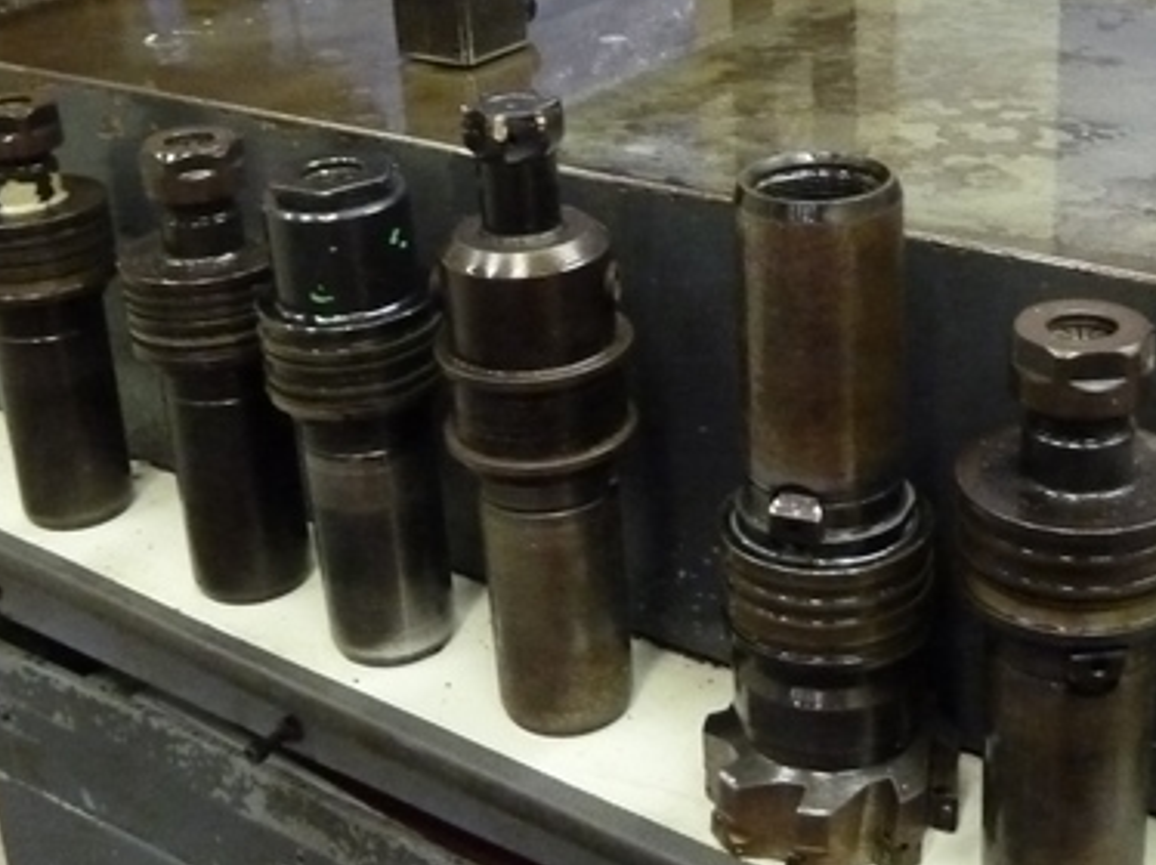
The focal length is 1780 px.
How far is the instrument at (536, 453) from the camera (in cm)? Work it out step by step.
Edge pixels: (536, 95), (536, 734)
Real span ≈ 27.1 cm
Span in the image = 734 − 95 = 639 px
Depth = focal length × real span / span in the image = 1780 × 27.1 / 639 = 75.5 cm
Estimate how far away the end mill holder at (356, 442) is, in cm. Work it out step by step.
Edge pixels: (340, 156), (369, 666)
Real span ≈ 23.5 cm
Span in the image = √((369 − 340)² + (666 − 156)²) = 511 px
Depth = focal length × real span / span in the image = 1780 × 23.5 / 511 = 81.9 cm
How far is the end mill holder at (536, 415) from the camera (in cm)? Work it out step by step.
Edge pixels: (540, 95), (536, 734)
Real span ≈ 27.1 cm
Span in the image = √((540 − 536)² + (734 − 95)²) = 639 px
Depth = focal length × real span / span in the image = 1780 × 27.1 / 639 = 75.5 cm
